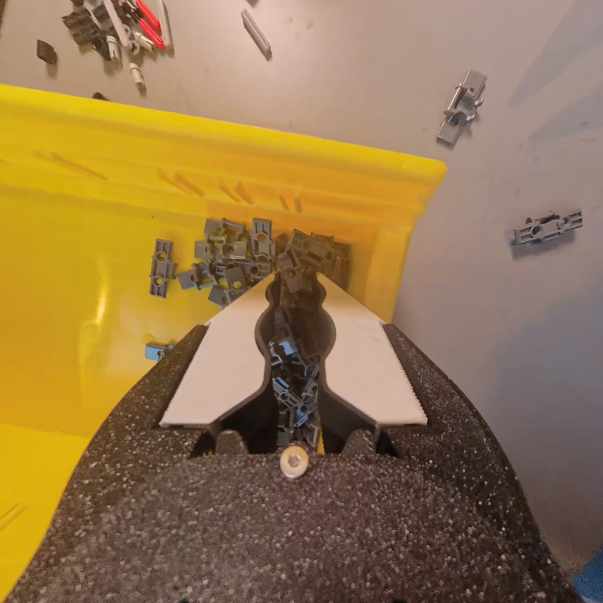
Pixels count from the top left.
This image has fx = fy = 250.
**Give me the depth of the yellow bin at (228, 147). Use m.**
about 0.07 metres

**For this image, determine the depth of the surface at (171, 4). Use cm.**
about 15 centimetres

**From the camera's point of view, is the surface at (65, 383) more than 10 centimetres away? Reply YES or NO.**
YES

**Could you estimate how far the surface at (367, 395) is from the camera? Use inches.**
about 3 inches

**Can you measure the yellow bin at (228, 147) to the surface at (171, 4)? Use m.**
about 0.16 metres

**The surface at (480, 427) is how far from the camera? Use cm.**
about 6 centimetres

